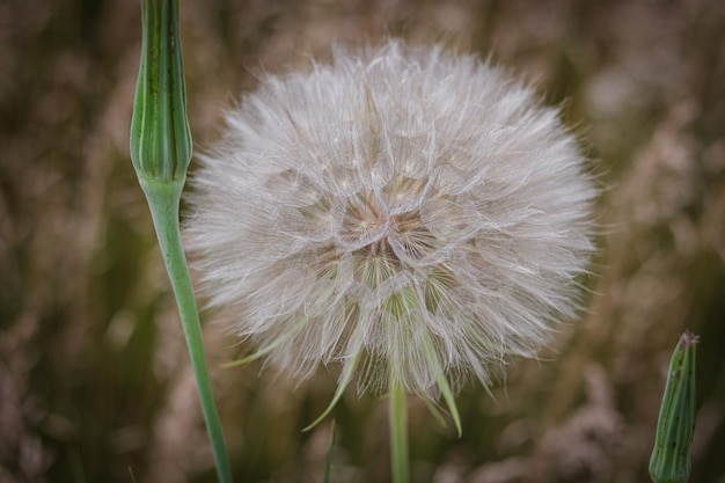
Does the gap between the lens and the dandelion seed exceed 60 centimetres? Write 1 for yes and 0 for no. 0
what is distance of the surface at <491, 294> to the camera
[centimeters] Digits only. 24
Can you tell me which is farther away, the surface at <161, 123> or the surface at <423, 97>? surface at <423, 97>
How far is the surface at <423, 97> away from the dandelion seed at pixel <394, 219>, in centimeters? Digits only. 3
